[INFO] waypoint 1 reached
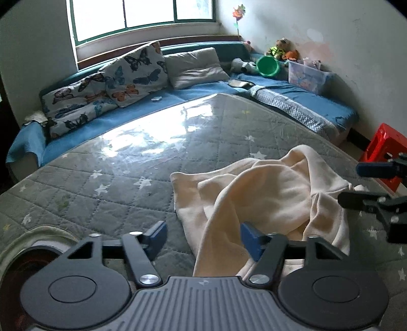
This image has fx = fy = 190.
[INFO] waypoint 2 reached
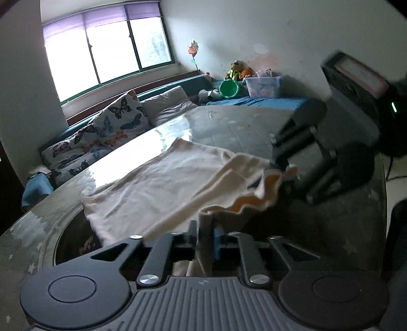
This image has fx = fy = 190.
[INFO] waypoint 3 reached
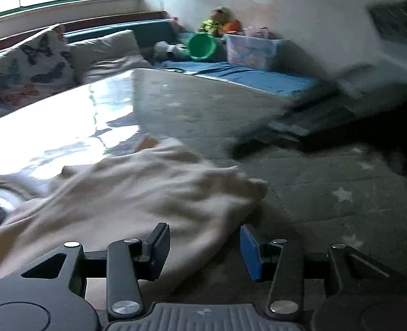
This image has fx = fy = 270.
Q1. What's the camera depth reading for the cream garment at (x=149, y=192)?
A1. approx. 0.23 meters

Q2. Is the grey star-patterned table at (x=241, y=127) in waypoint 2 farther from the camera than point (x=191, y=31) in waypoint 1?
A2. no

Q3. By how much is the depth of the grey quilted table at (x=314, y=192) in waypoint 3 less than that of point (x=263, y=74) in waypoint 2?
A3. 1.50 meters

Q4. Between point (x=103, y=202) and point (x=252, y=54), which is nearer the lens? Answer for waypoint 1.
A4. point (x=103, y=202)

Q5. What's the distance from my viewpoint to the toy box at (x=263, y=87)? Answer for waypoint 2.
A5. approx. 1.83 meters

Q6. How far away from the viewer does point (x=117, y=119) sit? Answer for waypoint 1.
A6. approx. 1.17 meters

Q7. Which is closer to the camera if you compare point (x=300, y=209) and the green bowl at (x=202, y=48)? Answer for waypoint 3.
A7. point (x=300, y=209)

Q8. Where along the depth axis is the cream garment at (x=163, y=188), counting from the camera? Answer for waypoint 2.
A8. approx. 0.32 meters

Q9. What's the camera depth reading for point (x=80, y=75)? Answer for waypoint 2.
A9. approx. 1.95 meters

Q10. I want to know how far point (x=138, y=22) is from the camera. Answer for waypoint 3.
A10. approx. 2.22 meters

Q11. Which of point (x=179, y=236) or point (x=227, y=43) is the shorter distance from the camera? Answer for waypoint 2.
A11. point (x=179, y=236)

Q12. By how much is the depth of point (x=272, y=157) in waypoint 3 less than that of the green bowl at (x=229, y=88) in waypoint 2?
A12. 1.82 meters

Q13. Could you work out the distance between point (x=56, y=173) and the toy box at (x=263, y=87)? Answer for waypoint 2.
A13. approx. 2.24 meters

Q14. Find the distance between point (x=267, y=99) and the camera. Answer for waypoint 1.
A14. approx. 1.38 meters

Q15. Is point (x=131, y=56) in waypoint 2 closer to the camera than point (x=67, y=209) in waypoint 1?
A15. no

